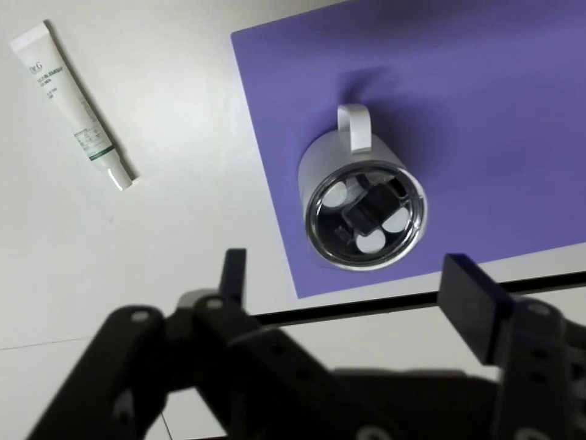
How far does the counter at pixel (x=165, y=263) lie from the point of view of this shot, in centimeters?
43.9
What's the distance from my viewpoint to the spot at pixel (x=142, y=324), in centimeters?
10.6
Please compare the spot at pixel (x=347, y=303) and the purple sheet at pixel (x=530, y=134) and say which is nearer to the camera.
purple sheet at pixel (x=530, y=134)
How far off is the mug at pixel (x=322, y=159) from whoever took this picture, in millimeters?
339
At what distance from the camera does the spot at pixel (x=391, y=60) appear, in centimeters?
36.5
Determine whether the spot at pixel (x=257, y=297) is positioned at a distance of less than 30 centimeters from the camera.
no
